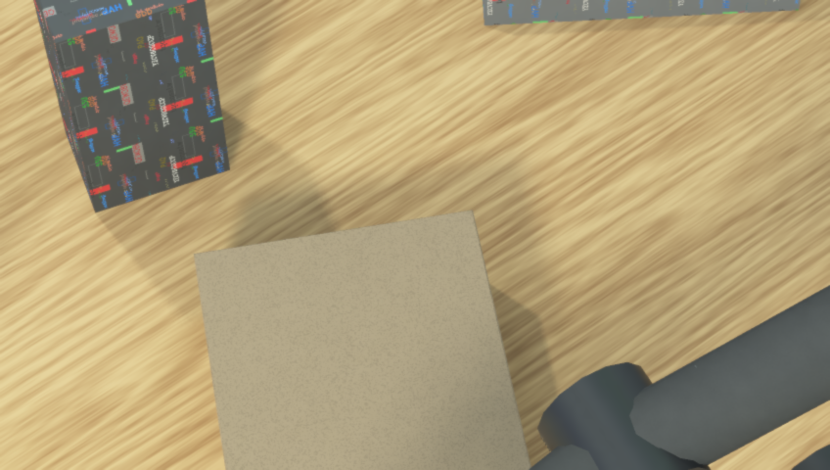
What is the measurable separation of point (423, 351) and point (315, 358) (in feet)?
0.192

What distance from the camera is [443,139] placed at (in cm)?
146.0

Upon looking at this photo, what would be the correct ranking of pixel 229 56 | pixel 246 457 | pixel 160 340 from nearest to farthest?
pixel 246 457
pixel 160 340
pixel 229 56

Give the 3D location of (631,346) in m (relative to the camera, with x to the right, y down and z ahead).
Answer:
(0.124, 0.064, 1.377)

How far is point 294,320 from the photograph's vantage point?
1.313 metres

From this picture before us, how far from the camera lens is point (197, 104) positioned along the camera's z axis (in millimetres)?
1386

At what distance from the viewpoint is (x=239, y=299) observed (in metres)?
1.321

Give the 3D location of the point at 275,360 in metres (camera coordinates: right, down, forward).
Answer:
(-0.075, 0.068, 1.299)

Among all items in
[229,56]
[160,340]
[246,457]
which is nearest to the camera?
[246,457]

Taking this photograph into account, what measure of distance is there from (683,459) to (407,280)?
33.6 cm

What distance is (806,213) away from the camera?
1.425 metres

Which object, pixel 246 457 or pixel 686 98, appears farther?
pixel 686 98

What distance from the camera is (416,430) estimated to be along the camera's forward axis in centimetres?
127.4

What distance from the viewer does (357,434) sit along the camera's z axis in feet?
4.178

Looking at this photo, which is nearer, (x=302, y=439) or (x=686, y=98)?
(x=302, y=439)

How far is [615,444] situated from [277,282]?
13.82 inches

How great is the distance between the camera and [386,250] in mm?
1337

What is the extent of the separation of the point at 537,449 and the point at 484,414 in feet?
0.245

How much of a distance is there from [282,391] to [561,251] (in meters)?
0.214

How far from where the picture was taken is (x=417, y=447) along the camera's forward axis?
1268mm

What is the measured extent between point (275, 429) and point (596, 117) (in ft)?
1.042

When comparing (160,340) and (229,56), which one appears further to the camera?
(229,56)

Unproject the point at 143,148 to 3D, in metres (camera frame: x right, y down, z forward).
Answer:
(-0.158, -0.051, 1.401)
